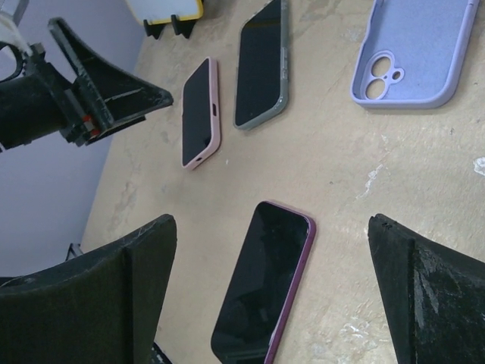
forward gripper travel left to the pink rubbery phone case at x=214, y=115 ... 23.7 centimetres.
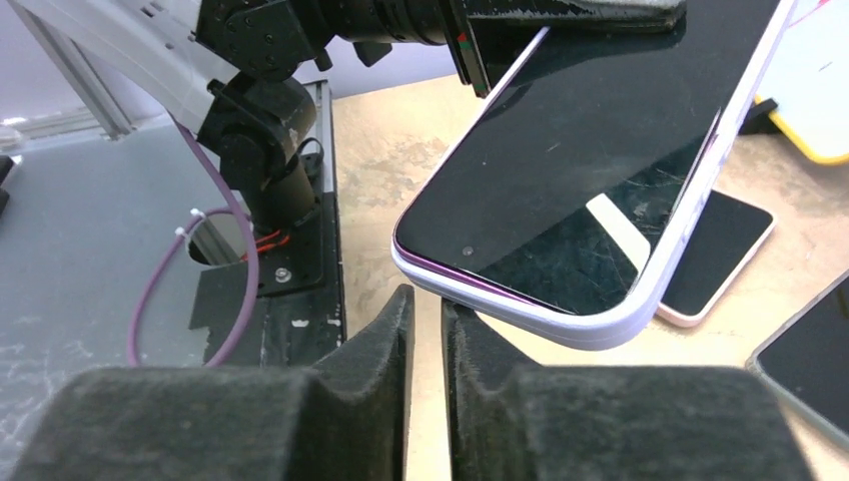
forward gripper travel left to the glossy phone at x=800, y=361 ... 3.5 centimetres.
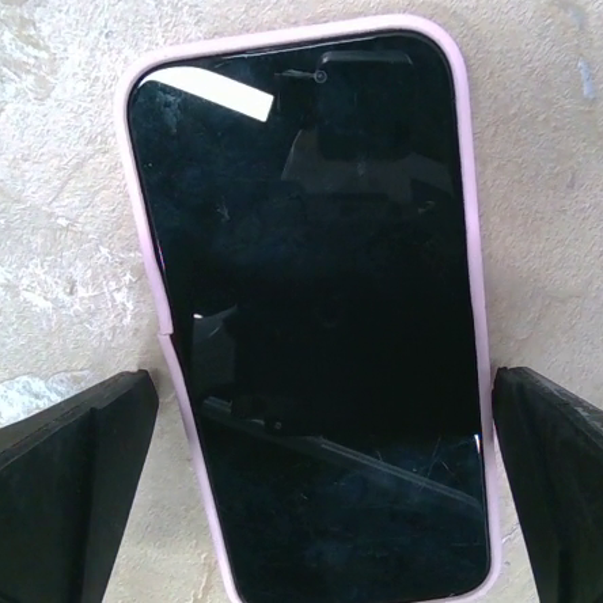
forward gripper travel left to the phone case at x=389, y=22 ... 3.7 centimetres.
